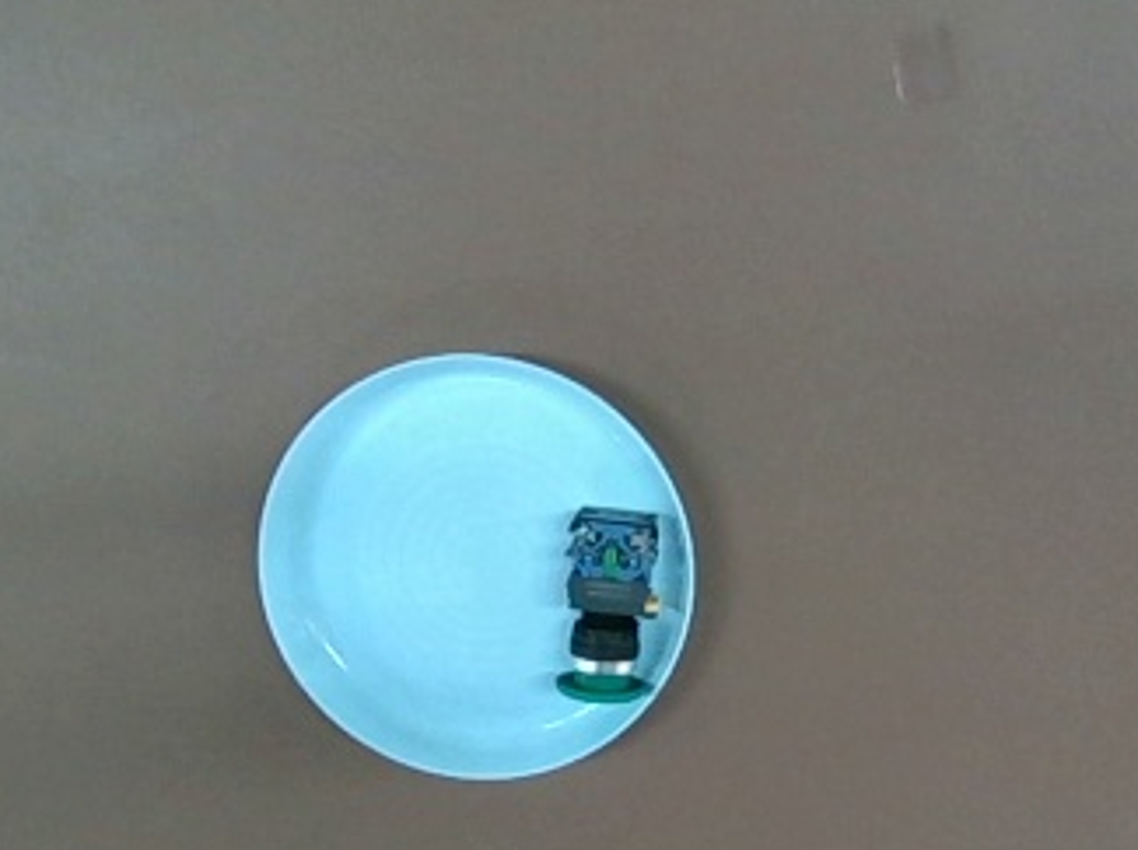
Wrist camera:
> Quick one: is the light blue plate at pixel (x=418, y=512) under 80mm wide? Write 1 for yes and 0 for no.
0
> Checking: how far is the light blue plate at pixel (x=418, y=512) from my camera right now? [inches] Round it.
23in
